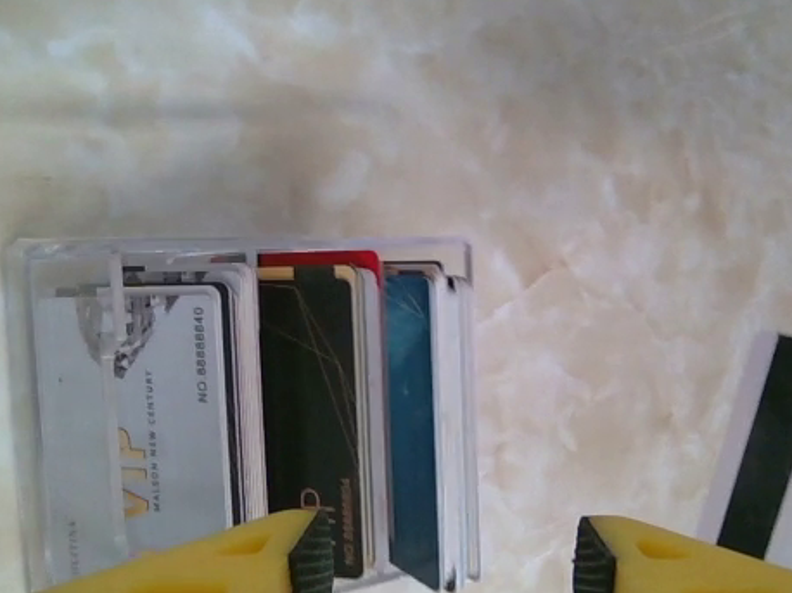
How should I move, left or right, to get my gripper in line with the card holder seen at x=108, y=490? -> Left.
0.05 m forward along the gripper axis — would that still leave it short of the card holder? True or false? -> True.
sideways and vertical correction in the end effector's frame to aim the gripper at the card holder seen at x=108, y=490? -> Left by 0.095 m, then down by 0.058 m.
